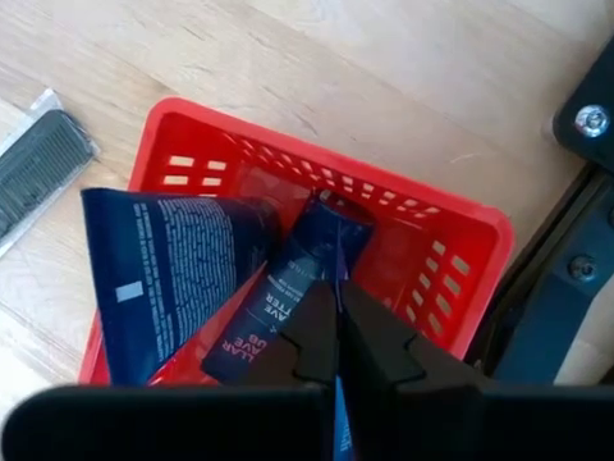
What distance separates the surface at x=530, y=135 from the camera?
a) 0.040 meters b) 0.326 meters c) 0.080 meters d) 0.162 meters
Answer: d) 0.162 meters
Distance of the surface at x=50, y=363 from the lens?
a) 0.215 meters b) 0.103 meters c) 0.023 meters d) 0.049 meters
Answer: a) 0.215 meters
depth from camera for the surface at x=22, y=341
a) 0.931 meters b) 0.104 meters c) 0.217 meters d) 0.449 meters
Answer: c) 0.217 meters
